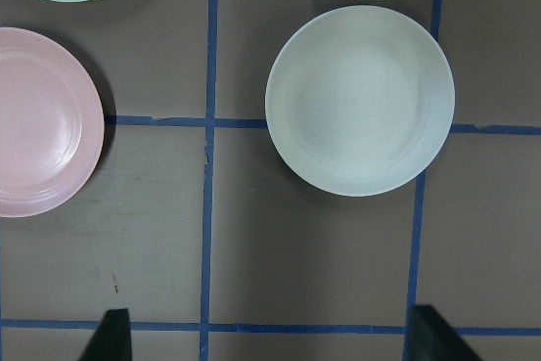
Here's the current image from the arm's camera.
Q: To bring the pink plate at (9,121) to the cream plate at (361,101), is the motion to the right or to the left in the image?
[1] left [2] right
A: 2
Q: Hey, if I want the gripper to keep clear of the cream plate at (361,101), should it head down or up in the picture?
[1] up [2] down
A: 2
